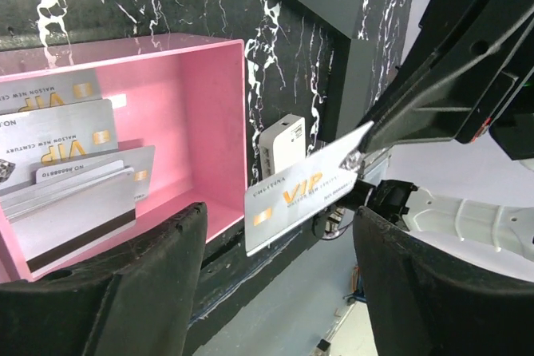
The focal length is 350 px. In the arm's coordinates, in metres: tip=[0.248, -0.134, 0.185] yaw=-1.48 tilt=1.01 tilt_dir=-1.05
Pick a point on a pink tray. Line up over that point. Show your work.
Pink tray: pixel (173, 73)
Where the gripper would land: (247, 196)
Gap right in the picture: about 0.084 m (as if seen from straight overhead; perspective puts the point's pixel left of the landing spot)
Gap up in the picture: about 0.018 m
Picture right, in the arm's axes = (cos(yaw), sin(yaw)) = (cos(-1.48), sin(-1.48)) = (0.091, -0.996)
Picture up, in the arm's axes = (-sin(yaw), cos(yaw)) = (0.996, 0.091)
Move = gap right * picture right + gap up * picture up = 0.084 * (0.091, -0.996) + 0.018 * (0.996, 0.091) = (0.026, -0.082) m
Target = tip + move = (0.248, -0.134) + (0.026, -0.082) = (0.274, -0.216) m
Length of the move = sqrt(0.026^2 + (-0.082)^2) = 0.086 m
Lined up before the move (within 0.02 m)? 0.086 >= 0.02, so no
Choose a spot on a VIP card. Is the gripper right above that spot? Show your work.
VIP card: pixel (62, 89)
Where the gripper would land: (247, 196)
Gap right in the picture: about -0.004 m
Gap up in the picture: about 0.026 m
Picture right, in the arm's axes = (cos(yaw), sin(yaw)) = (cos(-1.48), sin(-1.48)) = (0.091, -0.996)
Picture up, in the arm's axes = (-sin(yaw), cos(yaw)) = (0.996, 0.091)
Move = gap right * picture right + gap up * picture up = -0.004 * (0.091, -0.996) + 0.026 * (0.996, 0.091) = (0.026, 0.006) m
Target = tip + move = (0.248, -0.134) + (0.026, 0.006) = (0.274, -0.128) m
Length of the move = sqrt(0.026^2 + 0.006^2) = 0.027 m
Lined up (within 0.02 m)? 0.027 >= 0.02, so no
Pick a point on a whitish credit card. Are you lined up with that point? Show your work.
Whitish credit card: pixel (138, 156)
Where the gripper would land: (247, 196)
Gap right in the picture: about 0.033 m (as if seen from straight overhead; perspective puts the point's pixel left of the landing spot)
Gap up in the picture: about -0.035 m (as if seen from straight overhead; perspective puts the point's pixel above the landing spot)
Picture right, in the arm's axes = (cos(yaw), sin(yaw)) = (cos(-1.48), sin(-1.48)) = (0.091, -0.996)
Picture up, in the arm's axes = (-sin(yaw), cos(yaw)) = (0.996, 0.091)
Move = gap right * picture right + gap up * picture up = 0.033 * (0.091, -0.996) + (-0.035) * (0.996, 0.091) = (-0.032, -0.036) m
Target = tip + move = (0.248, -0.134) + (-0.032, -0.036) = (0.216, -0.170) m
Length of the move = sqrt((-0.032)^2 + (-0.036)^2) = 0.048 m
Lined up (within 0.02 m)? 0.048 >= 0.02, so no
